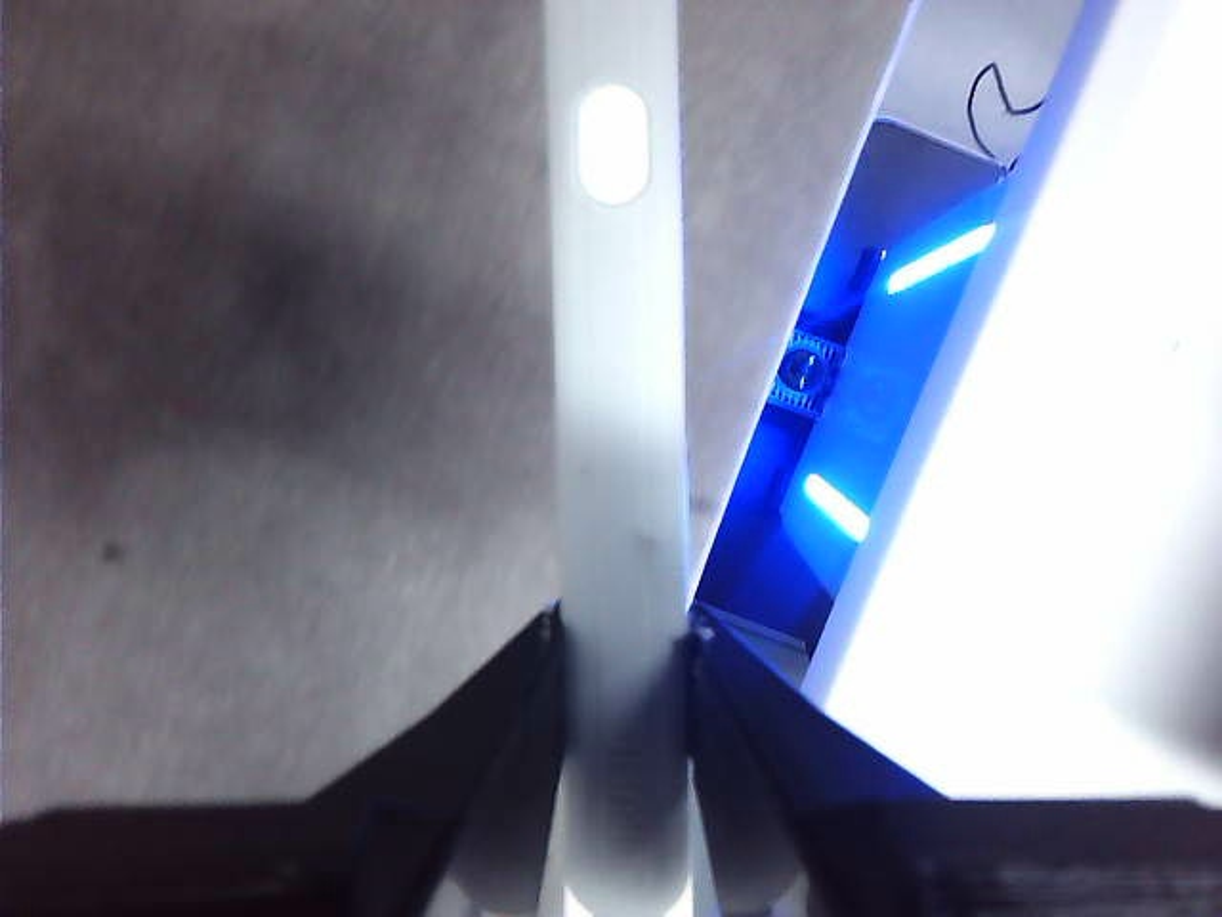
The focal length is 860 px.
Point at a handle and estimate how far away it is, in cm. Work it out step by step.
Position in the image: (615, 383)
Opposite edges: (559, 459), (687, 456)
Size in pixels = √((687 - 559)² + (459 - 456)²) = 128 px
Actual size ≈ 1.7 cm
Distance from the camera = focal length × actual size / size in pixels = 860 × 1.7 / 128 = 11.4 cm
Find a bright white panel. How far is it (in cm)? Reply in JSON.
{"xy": [1070, 478], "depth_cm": 25.4}
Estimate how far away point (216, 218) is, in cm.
22.8
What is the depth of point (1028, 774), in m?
0.264
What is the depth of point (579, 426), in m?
0.114
